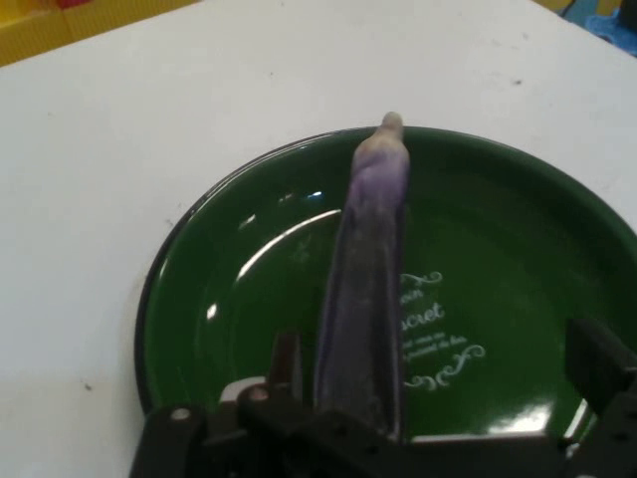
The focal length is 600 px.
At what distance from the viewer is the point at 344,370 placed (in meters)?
0.227

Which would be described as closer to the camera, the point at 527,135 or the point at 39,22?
the point at 527,135

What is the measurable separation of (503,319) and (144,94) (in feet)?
0.916

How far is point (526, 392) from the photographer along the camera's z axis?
10.08 inches

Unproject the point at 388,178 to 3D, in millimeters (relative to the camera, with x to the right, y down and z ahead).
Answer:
(34, -29, 294)

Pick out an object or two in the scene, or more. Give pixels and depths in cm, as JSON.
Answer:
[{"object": "green plate", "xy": [240, 300], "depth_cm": 28.9}, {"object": "eggplant", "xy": [368, 270], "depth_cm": 25.9}]

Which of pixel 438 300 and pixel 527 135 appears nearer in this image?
pixel 438 300

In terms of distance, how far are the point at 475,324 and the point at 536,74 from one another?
0.714ft

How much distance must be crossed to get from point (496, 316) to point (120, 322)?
17.7cm

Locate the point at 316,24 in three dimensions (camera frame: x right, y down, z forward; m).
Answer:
(-0.003, -0.166, 0.469)

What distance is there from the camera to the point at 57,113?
401 millimetres

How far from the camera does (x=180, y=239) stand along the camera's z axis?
28.5 cm

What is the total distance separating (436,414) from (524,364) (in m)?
0.047

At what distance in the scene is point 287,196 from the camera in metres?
0.322

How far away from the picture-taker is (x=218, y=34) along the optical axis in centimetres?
46.3

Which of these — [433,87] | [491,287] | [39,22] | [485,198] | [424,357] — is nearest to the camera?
[424,357]

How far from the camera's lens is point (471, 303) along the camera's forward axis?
28.7cm

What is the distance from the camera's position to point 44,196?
34.8 cm
